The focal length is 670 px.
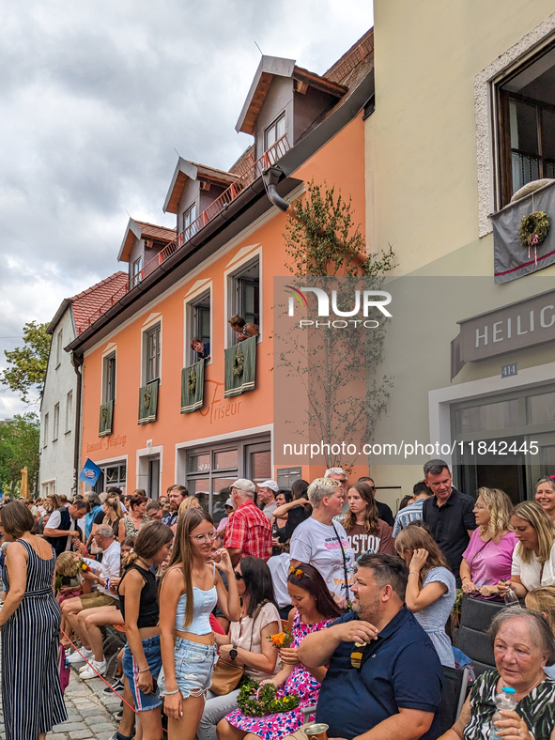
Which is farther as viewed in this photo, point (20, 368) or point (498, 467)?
point (20, 368)

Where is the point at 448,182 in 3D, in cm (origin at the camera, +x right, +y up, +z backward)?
(202, 221, -794)

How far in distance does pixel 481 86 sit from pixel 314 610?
6.19 metres

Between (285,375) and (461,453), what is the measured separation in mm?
2954

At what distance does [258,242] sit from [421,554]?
769cm

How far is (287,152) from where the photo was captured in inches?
378

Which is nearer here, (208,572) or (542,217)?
(208,572)

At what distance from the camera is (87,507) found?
33.4 ft

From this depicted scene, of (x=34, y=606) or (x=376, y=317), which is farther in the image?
(x=376, y=317)

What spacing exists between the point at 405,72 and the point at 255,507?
617 centimetres

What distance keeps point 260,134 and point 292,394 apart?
5110mm

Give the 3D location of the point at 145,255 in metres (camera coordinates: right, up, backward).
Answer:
(-3.44, 2.97, -17.50)

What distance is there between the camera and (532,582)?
4.27 m

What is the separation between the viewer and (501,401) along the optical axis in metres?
7.12

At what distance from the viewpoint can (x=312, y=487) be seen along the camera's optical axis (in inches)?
197

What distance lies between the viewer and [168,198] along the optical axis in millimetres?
14758

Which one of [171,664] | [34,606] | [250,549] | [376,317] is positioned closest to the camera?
[171,664]

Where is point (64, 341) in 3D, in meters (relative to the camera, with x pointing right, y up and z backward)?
(-7.26, 0.98, -22.92)

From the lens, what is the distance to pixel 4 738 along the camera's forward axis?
5035 millimetres

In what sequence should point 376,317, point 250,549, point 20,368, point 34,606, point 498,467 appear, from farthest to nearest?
point 20,368 > point 376,317 > point 498,467 > point 250,549 > point 34,606

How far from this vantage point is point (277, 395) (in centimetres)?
984

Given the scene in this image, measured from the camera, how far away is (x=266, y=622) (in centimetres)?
448

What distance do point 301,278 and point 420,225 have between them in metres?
1.77
